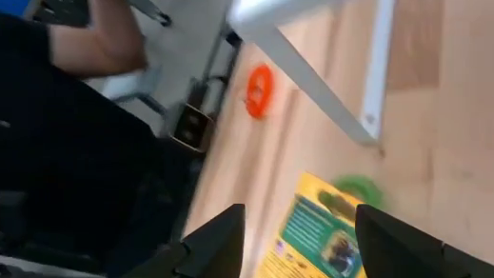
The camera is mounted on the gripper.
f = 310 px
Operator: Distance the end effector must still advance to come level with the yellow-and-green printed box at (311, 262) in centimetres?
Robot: ~6.3 centimetres
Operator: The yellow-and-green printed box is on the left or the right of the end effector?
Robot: Right
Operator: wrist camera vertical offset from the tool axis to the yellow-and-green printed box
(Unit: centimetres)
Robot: Down: 7.0 centimetres
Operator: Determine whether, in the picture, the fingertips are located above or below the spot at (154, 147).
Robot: Below
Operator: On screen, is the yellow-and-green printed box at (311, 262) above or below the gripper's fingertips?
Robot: Below
